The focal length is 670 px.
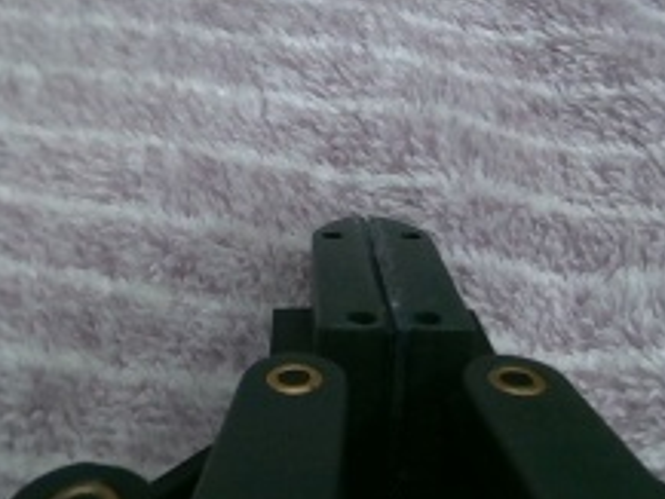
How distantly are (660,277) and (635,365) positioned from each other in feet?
0.073

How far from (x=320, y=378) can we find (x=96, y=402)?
2.83 inches

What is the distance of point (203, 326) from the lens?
134mm

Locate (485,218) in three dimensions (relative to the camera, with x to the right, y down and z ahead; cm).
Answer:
(3.3, -0.7, 14.8)

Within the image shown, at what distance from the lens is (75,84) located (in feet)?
0.505

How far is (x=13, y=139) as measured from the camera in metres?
0.149

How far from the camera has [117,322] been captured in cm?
13.6

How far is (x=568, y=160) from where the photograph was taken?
15.7cm

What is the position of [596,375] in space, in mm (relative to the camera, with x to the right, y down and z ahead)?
(51, 24, 131)

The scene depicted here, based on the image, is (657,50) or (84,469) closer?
(84,469)

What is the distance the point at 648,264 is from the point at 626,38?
62 millimetres

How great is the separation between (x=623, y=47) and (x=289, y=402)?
0.472ft

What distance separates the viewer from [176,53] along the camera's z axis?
158mm

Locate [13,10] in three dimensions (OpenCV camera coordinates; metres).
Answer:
(-0.079, -0.059, 0.159)

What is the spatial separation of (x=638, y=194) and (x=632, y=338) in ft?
0.112

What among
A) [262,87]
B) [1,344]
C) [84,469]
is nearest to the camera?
[84,469]

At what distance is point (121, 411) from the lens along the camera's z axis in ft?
0.395

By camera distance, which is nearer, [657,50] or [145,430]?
[145,430]

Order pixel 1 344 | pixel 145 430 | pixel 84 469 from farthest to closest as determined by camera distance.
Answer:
pixel 1 344 > pixel 145 430 > pixel 84 469

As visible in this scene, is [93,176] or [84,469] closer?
[84,469]

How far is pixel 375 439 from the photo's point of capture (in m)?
0.082

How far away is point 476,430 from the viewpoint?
0.069 meters

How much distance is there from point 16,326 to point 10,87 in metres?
0.058
